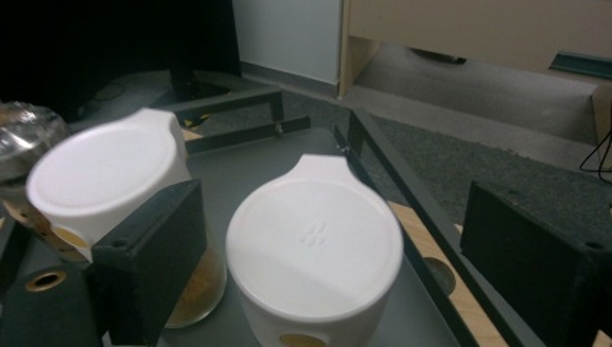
> Estimate the camera's range to pixel (479, 208). Answer in m. Leave out the unit.
0.09
> depth from camera for pixel (371, 38)
Answer in m. Leave out the unit.
1.53
> I want to know how far pixel (510, 129) is from the camera. Answer in m. Leave out the unit.
1.57
> Estimate, in the real 3D scene, the distance from pixel (371, 38) to pixel (479, 208). Answer in m. Leave out the unit.
1.61
> Give me the range from the camera to pixel (456, 188). Answer in m. Leave out the unit.
1.32
> Of pixel (139, 326) and pixel (445, 51), is the latter farther from the camera? Answer yes or no.
yes
> what depth is pixel (285, 64) at
Answer in m. Leave out the unit.
1.84
